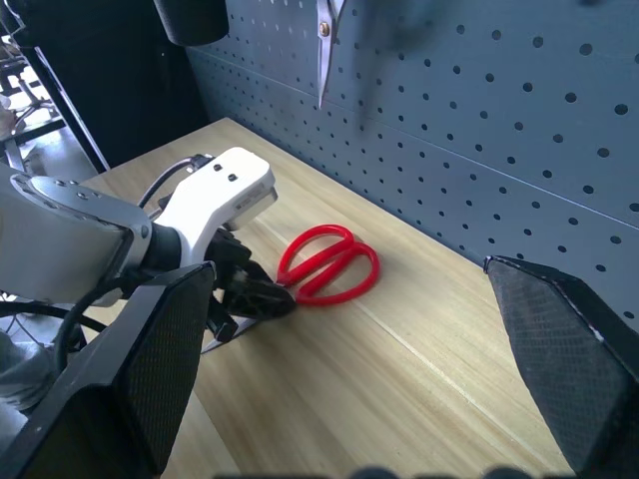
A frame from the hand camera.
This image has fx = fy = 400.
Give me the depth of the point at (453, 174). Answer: 305 millimeters
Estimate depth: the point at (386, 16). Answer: 276 millimeters
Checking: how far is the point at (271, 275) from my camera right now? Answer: 359 millimeters
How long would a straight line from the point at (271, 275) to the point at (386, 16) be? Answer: 227 millimeters
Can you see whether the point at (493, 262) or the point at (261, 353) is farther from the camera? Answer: The point at (261, 353)
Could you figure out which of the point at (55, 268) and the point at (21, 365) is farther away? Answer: The point at (21, 365)
